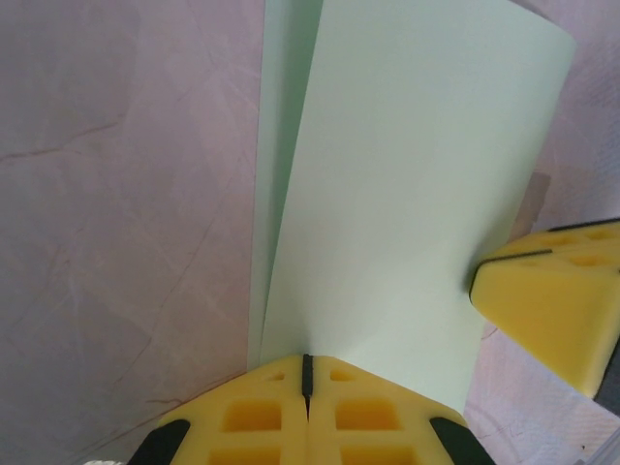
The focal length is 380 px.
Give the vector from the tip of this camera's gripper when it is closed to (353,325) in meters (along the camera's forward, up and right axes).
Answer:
(0.006, 0.011, 0.012)

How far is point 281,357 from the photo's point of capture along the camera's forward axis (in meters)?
0.088

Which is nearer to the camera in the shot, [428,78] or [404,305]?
[428,78]

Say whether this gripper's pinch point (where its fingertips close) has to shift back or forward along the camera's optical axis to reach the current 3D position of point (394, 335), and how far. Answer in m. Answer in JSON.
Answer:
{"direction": "forward", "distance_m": 0.019}

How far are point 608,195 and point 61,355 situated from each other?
21.5 cm

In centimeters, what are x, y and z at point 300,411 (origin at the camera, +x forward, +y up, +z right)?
(6.5, -3.0, -0.1)

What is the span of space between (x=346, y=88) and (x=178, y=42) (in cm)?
3.3

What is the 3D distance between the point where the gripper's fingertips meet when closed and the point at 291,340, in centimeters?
1.2

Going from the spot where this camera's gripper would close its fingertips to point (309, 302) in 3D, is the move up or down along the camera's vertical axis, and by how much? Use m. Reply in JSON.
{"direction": "up", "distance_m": 0.019}

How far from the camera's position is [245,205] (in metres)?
0.070

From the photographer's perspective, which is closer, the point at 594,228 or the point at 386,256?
the point at 386,256

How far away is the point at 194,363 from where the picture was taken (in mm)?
75

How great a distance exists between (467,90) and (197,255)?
7.6 cm

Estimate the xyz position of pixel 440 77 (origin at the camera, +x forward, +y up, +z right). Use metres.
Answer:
(0.087, 0.036, 0.031)

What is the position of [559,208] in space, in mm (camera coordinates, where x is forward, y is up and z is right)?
(148, 10, 100)

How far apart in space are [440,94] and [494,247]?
62 mm

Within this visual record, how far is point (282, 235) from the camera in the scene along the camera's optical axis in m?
0.077

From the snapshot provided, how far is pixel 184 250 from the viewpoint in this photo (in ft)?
0.218

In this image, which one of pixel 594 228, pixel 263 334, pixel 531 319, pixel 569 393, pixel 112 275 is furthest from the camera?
pixel 569 393

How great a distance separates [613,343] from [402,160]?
0.069 meters

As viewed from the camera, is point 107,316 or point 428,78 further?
point 428,78

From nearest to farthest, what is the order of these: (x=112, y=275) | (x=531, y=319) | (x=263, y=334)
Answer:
(x=112, y=275) < (x=263, y=334) < (x=531, y=319)

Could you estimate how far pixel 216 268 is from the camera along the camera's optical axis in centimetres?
7.1

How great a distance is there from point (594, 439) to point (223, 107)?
47.6 cm

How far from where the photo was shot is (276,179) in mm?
72

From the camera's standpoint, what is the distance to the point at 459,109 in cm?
9.5

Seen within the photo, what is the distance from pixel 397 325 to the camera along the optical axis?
0.110 metres
